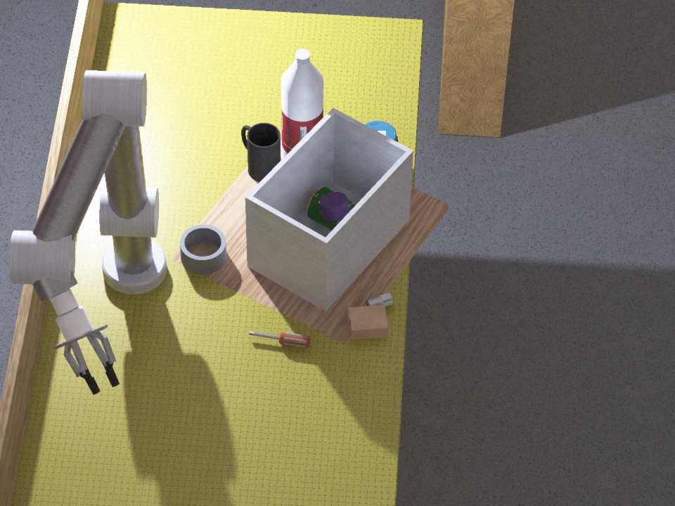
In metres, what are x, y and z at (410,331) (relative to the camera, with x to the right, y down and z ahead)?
(0.183, 0.197, 5.600)

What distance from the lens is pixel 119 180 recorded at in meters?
4.287

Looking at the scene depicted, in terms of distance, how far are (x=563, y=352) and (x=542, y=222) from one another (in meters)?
0.422

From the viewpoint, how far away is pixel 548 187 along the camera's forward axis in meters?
5.903

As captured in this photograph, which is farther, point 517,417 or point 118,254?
point 517,417

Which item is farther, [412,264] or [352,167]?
[412,264]

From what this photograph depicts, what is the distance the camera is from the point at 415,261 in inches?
226.05

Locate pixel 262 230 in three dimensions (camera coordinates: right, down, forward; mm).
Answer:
(-150, -46, 4477)

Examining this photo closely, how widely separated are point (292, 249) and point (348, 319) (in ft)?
0.628

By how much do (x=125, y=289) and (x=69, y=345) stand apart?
401 mm

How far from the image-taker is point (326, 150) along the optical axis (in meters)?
4.641

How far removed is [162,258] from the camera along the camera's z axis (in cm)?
457.2

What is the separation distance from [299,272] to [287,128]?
35.8cm

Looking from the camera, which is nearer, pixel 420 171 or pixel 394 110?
pixel 394 110

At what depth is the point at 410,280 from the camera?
18.704 feet

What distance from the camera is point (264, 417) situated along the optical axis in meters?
4.371

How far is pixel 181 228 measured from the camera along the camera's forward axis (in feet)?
15.319

